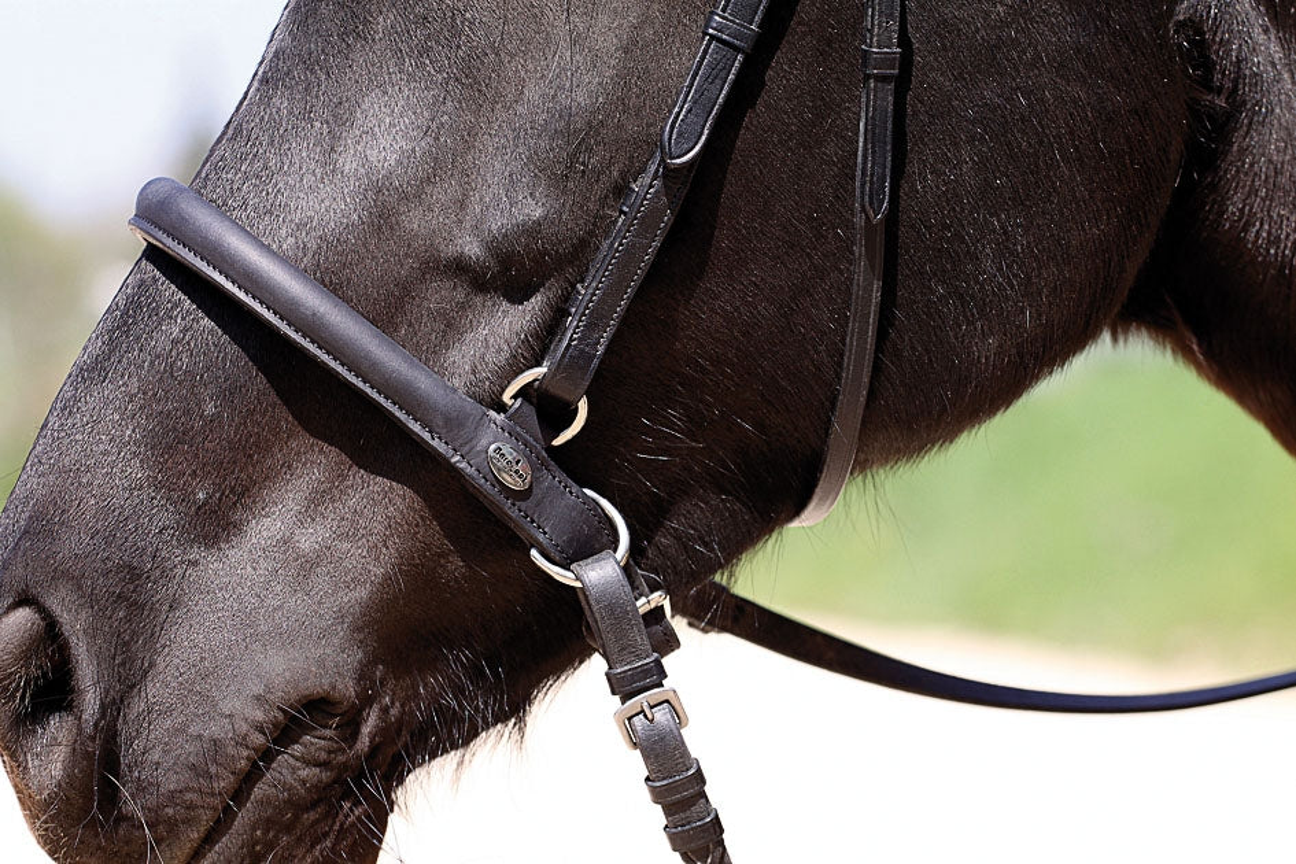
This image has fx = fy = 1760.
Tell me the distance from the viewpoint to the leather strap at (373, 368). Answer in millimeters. ~631mm.
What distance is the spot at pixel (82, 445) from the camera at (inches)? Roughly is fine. ~25in.
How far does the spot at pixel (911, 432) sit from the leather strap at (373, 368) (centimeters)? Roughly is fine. ~22cm.
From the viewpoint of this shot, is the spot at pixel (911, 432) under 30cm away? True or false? False.
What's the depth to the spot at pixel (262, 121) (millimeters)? ~657mm.
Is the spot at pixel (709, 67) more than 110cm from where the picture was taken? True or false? False.
